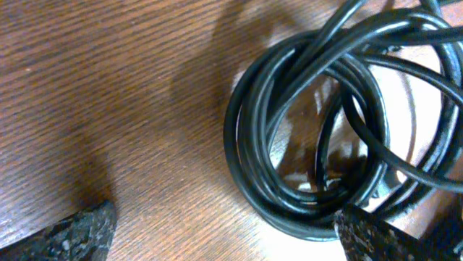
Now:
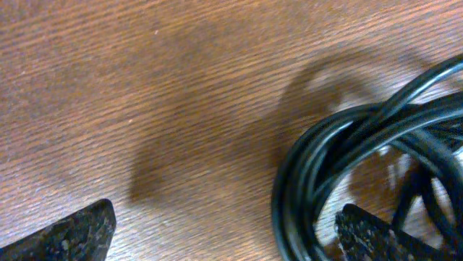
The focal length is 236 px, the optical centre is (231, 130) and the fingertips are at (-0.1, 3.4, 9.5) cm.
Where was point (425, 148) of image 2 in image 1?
[349, 70]
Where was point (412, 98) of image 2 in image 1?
[344, 21]
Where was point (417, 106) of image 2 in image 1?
[346, 30]
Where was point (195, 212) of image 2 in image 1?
[140, 167]
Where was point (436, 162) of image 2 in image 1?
[357, 83]
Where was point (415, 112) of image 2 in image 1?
[345, 36]
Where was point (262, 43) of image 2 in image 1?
out of view
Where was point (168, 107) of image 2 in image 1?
[80, 49]
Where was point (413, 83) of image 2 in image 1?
[344, 6]
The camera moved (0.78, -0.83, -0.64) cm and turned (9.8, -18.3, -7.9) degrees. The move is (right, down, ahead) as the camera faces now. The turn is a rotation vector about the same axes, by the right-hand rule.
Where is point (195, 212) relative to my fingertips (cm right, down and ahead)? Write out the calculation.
Match in image 1: (140, 167)
Lens distortion: small
Without the rotation = (140, 167) rotated by (-9.8, 18.3, 7.9) degrees = (211, 198)
Disparity in x = 211 − 195 = 16 px
Pixels from centre = 211 − 231 = -20 px
Depth = (focal length × move right − pixels from centre × move ahead) / disparity = (236 × 0.78 − (-20) × (-0.64)) / 16 = (184.08 − 12.8) / 16 = 171.28 / 16 = 10.7 cm
Right of the camera = (x − centre x) × depth / focal length = (195 − 231) × 10.7 / 236 = -1.6 cm
Down from the camera = (y − centre y) × depth / focal length = (212 − 130) × 10.7 / 236 = 3.7 cm
Offset = (right, down, depth) − fingertips = (-1.6, 3.7, 10.7) − (-0.1, 3.4, 9.5) = (-1.5, 0.3, 1.2) cm
Between the fingers? maybe
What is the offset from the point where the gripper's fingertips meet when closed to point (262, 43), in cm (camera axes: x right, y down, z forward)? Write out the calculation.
Match in image 1: out of view, so can't triangulate
Depth by eye ≈ 11.0 cm
Right of the camera = (x − centre x) × depth / focal length = (262 − 231) × 11.0 / 236 = 1.4 cm
Down from the camera = (y − centre y) × depth / focal length = (43 − 130) × 11.0 / 236 = -4.1 cm
Offset = (right, down, depth) − fingertips = (1.4, -4.1, 11.0) − (-0.1, 3.4, 9.5) = (1.5, -7.5, 1.5) cm
Between the fingers? no
